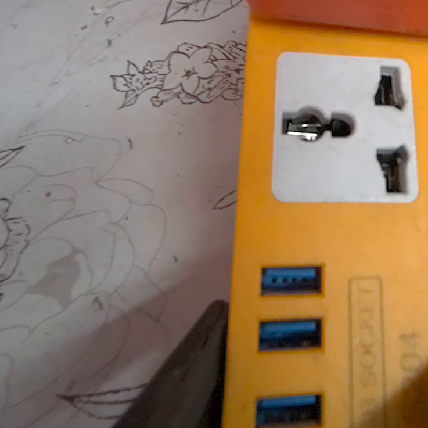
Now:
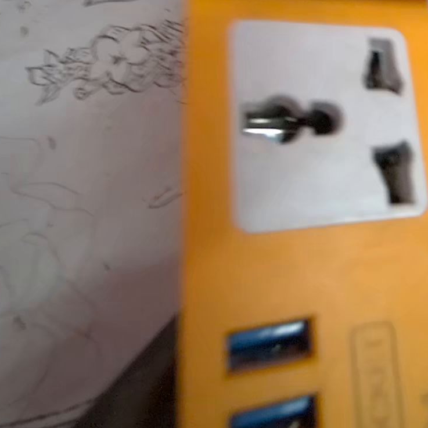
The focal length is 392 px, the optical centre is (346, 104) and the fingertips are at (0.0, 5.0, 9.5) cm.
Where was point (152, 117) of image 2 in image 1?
[217, 126]
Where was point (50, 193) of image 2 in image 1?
[127, 188]
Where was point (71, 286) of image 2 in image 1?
[143, 274]
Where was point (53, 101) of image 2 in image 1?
[132, 106]
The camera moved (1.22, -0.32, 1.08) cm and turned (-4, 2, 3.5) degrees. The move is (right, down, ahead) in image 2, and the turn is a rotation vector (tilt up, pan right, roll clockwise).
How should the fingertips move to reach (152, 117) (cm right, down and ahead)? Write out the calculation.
In image 1: (217, 126)
Lens distortion: small
With the camera's turn undone = (217, 126) rotated by (4, -2, -3.5) degrees = (203, 107)
Disparity in x = 203 - 152 = 51 px
Pixels from centre = 203 - 346 = -143 px
Depth = (focal length * move right - pixels from centre * move ahead) / disparity = (392 * 1.22 - (-143) * 1.08) / 51 = (478.24 - (-154.44)) / 51 = 632.68 / 51 = 12.4 cm
Right of the camera = (x - centre x) * depth / focal length = (152 - 346) * 12.4 / 392 = -6.1 cm
Down from the camera = (y - centre y) * depth / focal length = (117 - 104) * 12.4 / 392 = 0.4 cm
From the fingertips = (right, down, depth) - fingertips = (-6.1, 0.4, 12.4) - (0.0, 5.0, 9.5) = (-6.1, -4.6, 2.9) cm
Is that point where the fingertips would close? no
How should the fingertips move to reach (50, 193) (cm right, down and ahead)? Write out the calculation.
In image 1: (127, 188)
Lens distortion: small
With the camera's turn undone = (127, 188) rotated by (4, -2, -3.5) degrees = (117, 175)
Disparity in x = 117 - 50 = 67 px
Pixels from centre = 117 - 346 = -229 px
Depth = (focal length * move right - pixels from centre * move ahead) / disparity = (392 * 1.22 - (-229) * 1.08) / 67 = (478.24 - (-247.32)) / 67 = 725.56 / 67 = 10.8 cm
Right of the camera ≈ -8.1 cm
Down from the camera ≈ 2.3 cm
From the fingertips = (right, down, depth) - fingertips = (-8.1, 2.3, 10.8) - (0.0, 5.0, 9.5) = (-8.1, -2.7, 1.3) cm
Is that point where the fingertips would close? no
